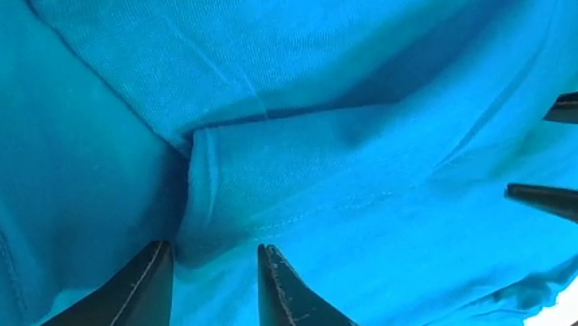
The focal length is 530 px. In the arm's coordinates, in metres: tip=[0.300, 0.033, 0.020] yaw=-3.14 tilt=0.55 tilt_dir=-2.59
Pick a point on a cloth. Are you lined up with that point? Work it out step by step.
Cloth: at (82, 50)
Where the gripper would land: (211, 249)
Gap right in the image ~ -0.026 m
Gap up in the image ~ 0.061 m
Image right, in the arm's axes = (cos(yaw), sin(yaw)) = (cos(-3.14), sin(-3.14)) = (-1.000, -0.002)
Image up, in the arm's axes = (-sin(yaw), cos(yaw)) = (0.002, -1.000)
Move = gap right * image right + gap up * image up = -0.026 * (-1.000, -0.002) + 0.061 * (0.002, -1.000) = (0.026, -0.061) m
Goal = tip + move = (0.300, 0.033) + (0.026, -0.061) = (0.326, -0.028) m
Length of the move = sqrt(0.026**2 + (-0.061)**2) = 0.066 m
Lined up (within 0.02 m)? 0.066 >= 0.02, so no
